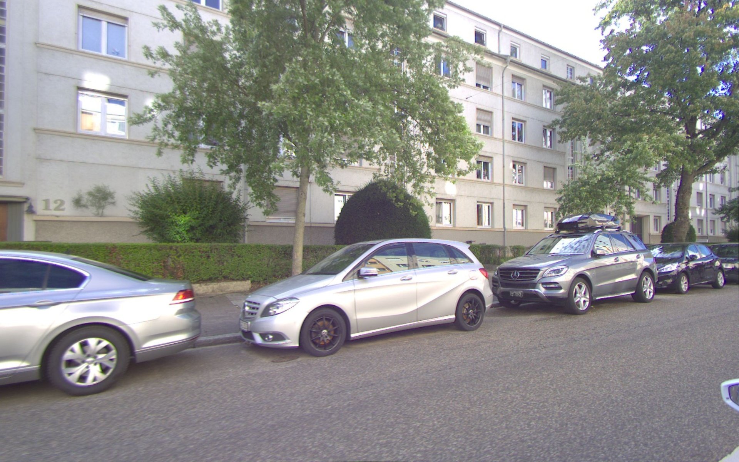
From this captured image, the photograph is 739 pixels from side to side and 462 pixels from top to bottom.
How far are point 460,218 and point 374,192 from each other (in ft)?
36.6

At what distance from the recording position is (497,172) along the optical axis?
26.4m

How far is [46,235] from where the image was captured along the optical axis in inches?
540

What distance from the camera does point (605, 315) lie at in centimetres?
750

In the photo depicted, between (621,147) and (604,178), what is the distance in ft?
5.73

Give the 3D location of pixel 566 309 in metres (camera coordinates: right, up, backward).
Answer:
(4.00, -1.50, -7.81)

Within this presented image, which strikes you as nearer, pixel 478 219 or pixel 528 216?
pixel 478 219

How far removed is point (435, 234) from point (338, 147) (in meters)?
15.8

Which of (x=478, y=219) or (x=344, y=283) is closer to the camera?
(x=344, y=283)

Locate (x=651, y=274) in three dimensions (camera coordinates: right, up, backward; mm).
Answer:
(7118, -989, -9669)

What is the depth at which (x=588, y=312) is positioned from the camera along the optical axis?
25.7 feet

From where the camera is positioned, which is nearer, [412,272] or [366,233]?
[412,272]

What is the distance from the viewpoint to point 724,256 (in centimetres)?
1374

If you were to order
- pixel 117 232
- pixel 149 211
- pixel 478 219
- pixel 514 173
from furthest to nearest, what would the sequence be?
pixel 514 173 > pixel 478 219 > pixel 117 232 > pixel 149 211

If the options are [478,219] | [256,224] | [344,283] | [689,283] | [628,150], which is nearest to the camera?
[344,283]

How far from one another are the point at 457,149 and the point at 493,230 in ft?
53.2

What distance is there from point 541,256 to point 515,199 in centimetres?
2042

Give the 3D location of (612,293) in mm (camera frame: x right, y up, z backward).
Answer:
(5398, -1297, -8529)

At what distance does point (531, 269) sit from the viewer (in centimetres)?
801

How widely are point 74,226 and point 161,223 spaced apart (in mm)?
5571

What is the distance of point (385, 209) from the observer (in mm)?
14256

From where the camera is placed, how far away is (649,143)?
657 inches

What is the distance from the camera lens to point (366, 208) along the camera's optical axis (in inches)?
567
